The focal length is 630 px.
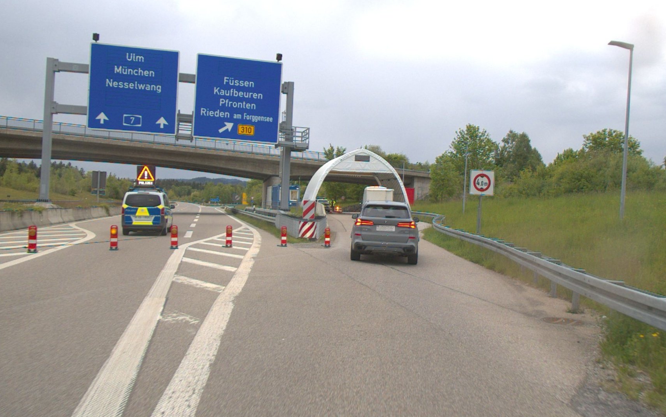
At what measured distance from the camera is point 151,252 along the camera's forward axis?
18.9 meters

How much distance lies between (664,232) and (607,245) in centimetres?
186

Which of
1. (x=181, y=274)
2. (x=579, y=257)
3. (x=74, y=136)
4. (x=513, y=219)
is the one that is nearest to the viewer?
(x=181, y=274)

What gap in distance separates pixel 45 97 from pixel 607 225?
33073 millimetres

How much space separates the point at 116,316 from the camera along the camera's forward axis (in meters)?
8.45

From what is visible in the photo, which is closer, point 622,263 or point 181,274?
point 181,274

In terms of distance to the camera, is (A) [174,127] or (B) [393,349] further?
(A) [174,127]

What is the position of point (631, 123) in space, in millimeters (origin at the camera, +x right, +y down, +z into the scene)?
(10063, -2739, 21139)

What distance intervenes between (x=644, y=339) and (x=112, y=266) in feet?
38.1

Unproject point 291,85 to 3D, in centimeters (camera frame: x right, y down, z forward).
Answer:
(-279, -786, 4213)

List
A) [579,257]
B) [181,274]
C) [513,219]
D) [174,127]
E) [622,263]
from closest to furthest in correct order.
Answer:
[181,274] < [622,263] < [579,257] < [513,219] < [174,127]

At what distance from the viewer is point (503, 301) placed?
1144cm

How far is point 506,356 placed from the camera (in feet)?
22.0

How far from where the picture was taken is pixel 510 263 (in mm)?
16886

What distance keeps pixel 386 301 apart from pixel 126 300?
13.5ft

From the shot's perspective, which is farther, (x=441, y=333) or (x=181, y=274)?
(x=181, y=274)

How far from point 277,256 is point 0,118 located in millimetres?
56180

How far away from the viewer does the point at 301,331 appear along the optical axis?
7.71 meters

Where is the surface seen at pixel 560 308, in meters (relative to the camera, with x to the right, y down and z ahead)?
(3.95, 1.66, 10.91)

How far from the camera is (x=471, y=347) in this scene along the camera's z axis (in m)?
7.09

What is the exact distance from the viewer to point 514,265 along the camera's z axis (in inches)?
683

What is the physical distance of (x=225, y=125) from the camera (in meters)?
40.0

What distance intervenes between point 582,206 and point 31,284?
25.2 metres
